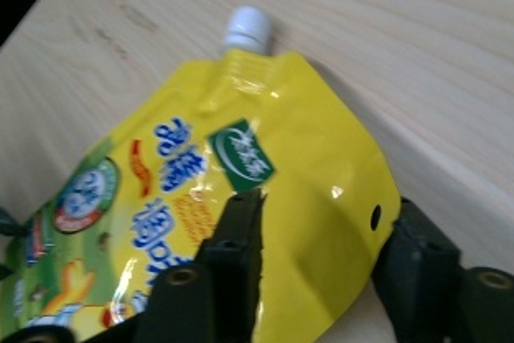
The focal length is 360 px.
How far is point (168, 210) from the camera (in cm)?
14.6
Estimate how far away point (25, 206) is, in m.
0.231
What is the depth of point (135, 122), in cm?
18.9
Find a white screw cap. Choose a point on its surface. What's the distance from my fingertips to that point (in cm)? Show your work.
Where the fingertips would meet: at (309, 212), depth ~ 11.2 cm
White screw cap: at (249, 30), depth ~ 16.4 cm
Forward = object depth - fingertip depth = 16.4 - 11.2 = 5.2 cm
Right of the fingertips ~ -2.3 cm
Down from the fingertips ~ -8.0 cm
Distance = sqrt(forward**2 + right**2 + down**2) = sqrt(5.2**2 + (-2.3)**2 + (-8.0)**2) = 9.8 cm
